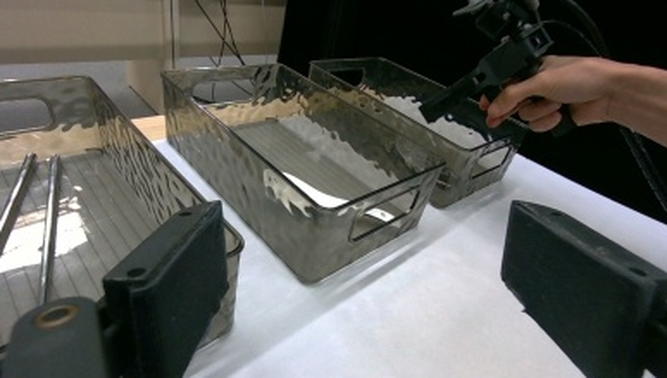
Operator: What's the range from the camera to the point at (56, 261), in millimetres?
Robot: 260 mm
Operator: Give me the depth of the point at (447, 347). (Unit: millimetres)
Robot: 266 mm
Operator: Find the distance between the point at (495, 349) and the camera. (Unit: millimetres)
Robot: 272 mm
Operator: Roughly how far is the point at (56, 261) from the point at (495, 349) in the actual scene, in millimetres?
Robot: 321 mm
Operator: What's the z-distance of the point at (92, 57) from the camera, in millimetres?
Robot: 1169 mm
